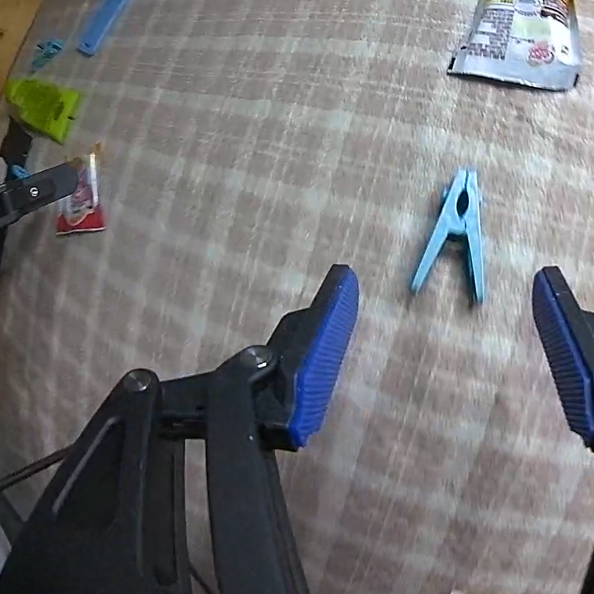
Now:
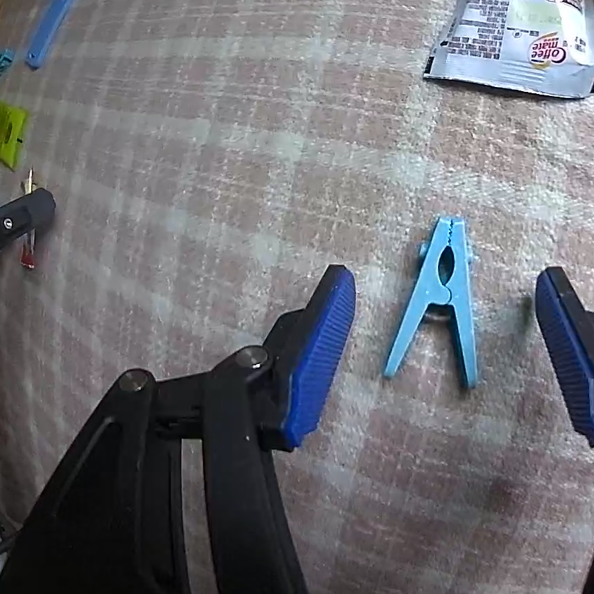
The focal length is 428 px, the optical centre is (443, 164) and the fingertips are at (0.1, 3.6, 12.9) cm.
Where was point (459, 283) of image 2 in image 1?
[472, 216]
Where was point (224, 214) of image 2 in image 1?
[281, 174]
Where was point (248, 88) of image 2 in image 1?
[305, 76]
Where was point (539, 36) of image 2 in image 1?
[534, 43]
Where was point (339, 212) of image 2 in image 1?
[379, 170]
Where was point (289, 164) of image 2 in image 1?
[339, 134]
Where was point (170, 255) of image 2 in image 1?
[227, 209]
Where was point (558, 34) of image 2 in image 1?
[548, 42]
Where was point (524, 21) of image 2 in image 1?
[524, 32]
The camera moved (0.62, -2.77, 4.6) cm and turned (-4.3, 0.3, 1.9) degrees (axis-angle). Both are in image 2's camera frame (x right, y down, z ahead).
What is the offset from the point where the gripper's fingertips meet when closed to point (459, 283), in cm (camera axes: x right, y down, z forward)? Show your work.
In image 1: (472, 216)
Lens distortion: small
Corrected for the turn = (472, 216) rotated by (4.3, -0.3, -1.9) degrees = (471, 183)
Parallax in y = 183 - 283 = -100 px
Pixels from centre = 183 - 164 = 19 px
Depth = (focal length * move down - pixels from centre * move ahead) / parallax = (428 * (-2.77) - 19 * 4.6) / (-100) = (-1185.56 - 87.4) / (-100) = -1272.96 / (-100) = 12.7 cm
Right of the camera = (x - centre x) * depth / focal length = (459 - 443) * 12.7 / 428 = 0.5 cm
Down from the camera = (y - centre y) * depth / focal length = (283 - 164) * 12.7 / 428 = 3.5 cm
Offset = (right, down, depth) - fingertips = (0.5, 3.5, 12.7) - (0.1, 3.6, 12.9) = (0.4, -0.1, -0.2) cm
Would closing now pinch that exact spot? yes
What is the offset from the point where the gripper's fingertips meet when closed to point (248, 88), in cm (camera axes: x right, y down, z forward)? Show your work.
In image 1: (305, 76)
Lens distortion: too large to triangulate
Depth ~ 16.4 cm
Right of the camera ~ -8.2 cm
Down from the camera ~ -3.2 cm
Offset = (right, down, depth) - fingertips = (-8.2, -3.2, 16.4) - (0.1, 3.6, 12.9) = (-8.3, -6.8, 3.5) cm
Would closing now pinch that exact spot? no
